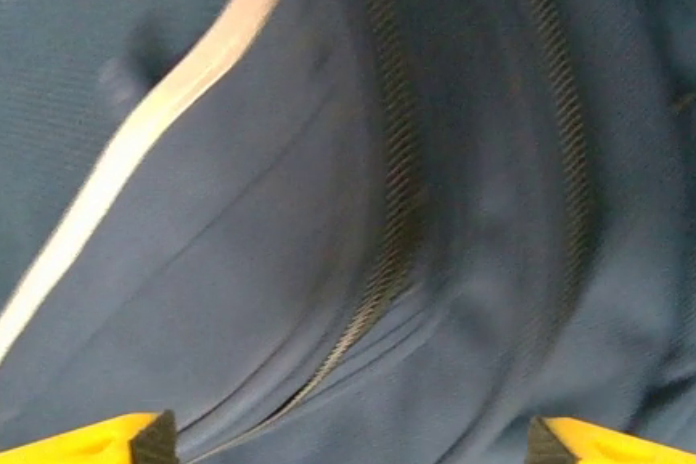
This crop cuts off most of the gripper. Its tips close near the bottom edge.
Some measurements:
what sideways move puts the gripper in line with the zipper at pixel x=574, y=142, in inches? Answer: 2.0 right
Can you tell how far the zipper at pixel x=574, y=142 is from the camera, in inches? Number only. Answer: 5.6
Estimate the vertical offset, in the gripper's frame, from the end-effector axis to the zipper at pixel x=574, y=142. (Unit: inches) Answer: 1.0 up
